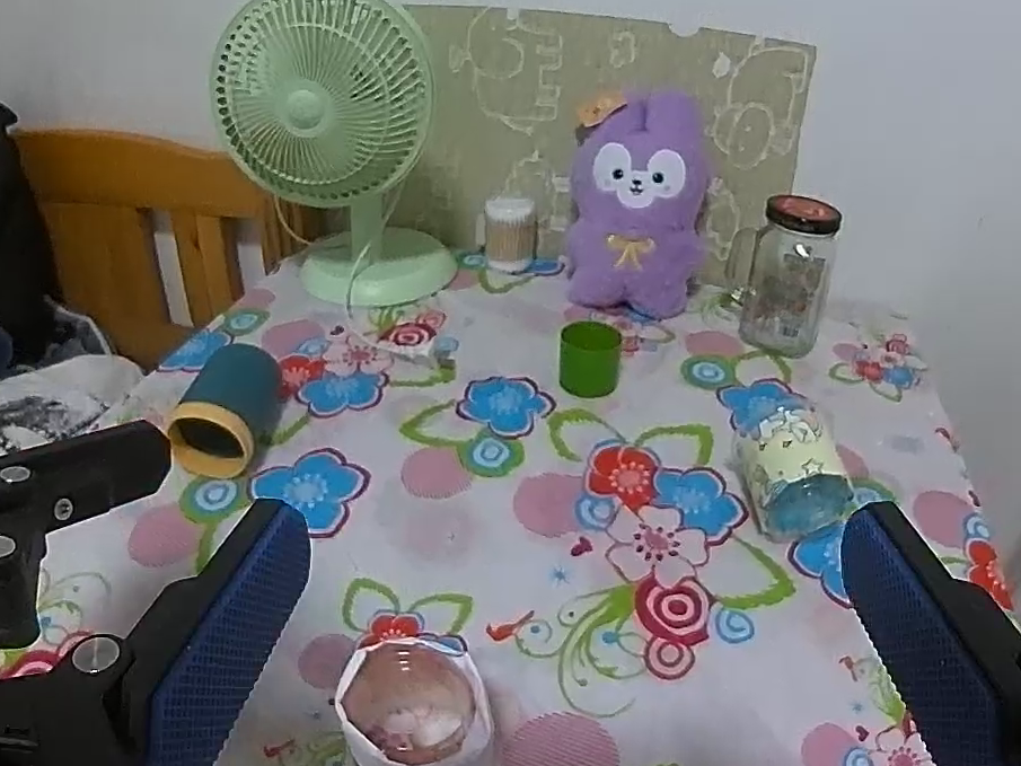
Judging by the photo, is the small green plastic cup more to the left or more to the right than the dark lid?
left

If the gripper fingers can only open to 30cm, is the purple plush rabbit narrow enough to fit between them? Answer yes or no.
Yes.

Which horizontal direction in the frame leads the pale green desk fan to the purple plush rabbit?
right

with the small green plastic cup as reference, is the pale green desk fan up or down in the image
up

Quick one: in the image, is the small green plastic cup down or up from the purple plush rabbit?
down

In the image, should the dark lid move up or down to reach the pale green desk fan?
up

